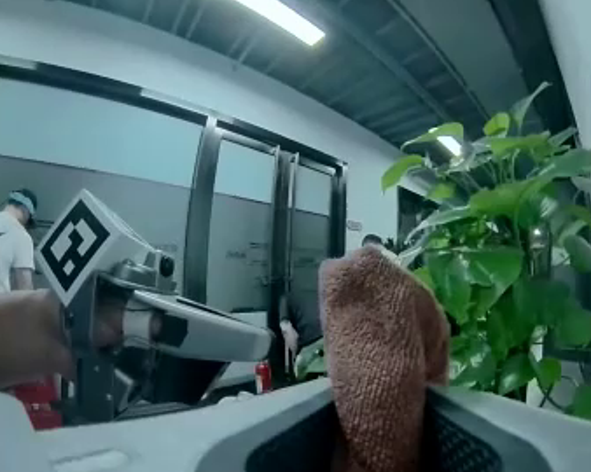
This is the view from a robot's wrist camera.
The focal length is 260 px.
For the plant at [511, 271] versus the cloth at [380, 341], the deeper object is the plant.
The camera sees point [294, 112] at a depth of 10.0 ft.
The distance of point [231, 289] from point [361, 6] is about 9.0 ft.
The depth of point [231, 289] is 8.1 ft.
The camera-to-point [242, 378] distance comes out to 7.6 ft.
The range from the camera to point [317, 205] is 10.2 ft.
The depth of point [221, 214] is 8.3 ft.
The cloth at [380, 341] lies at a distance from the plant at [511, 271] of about 1.0 ft.
